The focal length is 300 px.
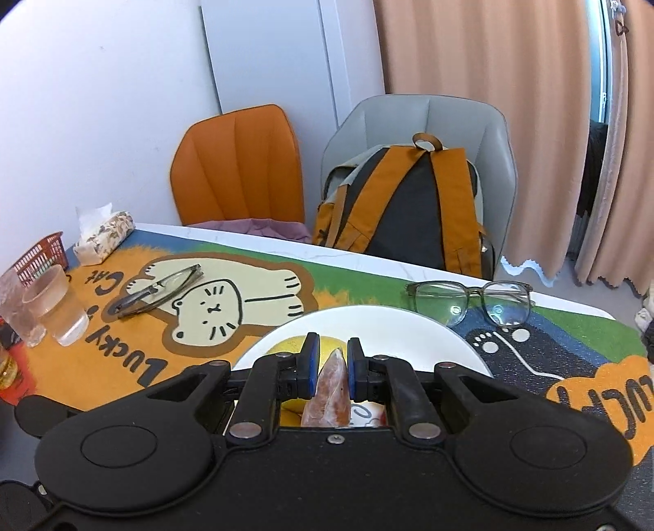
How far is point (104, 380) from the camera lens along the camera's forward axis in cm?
26.6

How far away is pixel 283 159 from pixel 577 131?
1.168m

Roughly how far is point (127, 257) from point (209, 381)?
56.0 centimetres

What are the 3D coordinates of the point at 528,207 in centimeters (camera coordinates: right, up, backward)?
(86.9, 27.9, -115.2)

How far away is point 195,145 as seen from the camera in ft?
3.066

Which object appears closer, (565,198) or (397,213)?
(397,213)

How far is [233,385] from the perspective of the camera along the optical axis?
0.287 feet

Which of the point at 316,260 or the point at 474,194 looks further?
the point at 474,194

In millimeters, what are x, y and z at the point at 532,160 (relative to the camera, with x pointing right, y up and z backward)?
(835, 463, -1032)

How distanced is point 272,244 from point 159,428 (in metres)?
0.409

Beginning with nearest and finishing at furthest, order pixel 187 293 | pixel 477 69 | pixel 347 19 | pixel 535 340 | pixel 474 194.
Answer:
pixel 535 340, pixel 187 293, pixel 474 194, pixel 347 19, pixel 477 69

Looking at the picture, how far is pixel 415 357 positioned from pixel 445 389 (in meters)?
0.165

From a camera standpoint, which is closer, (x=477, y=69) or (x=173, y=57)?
(x=173, y=57)

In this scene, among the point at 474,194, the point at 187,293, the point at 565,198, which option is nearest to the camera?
the point at 187,293

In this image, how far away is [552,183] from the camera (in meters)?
1.036

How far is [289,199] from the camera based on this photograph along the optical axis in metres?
0.959

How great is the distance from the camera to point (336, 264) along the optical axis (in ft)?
1.274

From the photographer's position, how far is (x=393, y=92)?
44.99 inches

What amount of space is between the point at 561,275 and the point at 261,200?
1.486 m

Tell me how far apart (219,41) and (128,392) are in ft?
3.747

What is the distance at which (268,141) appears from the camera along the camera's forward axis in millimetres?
906

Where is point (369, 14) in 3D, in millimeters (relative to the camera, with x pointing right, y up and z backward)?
(139, 1020, -891)

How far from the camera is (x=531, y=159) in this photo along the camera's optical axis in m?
1.032
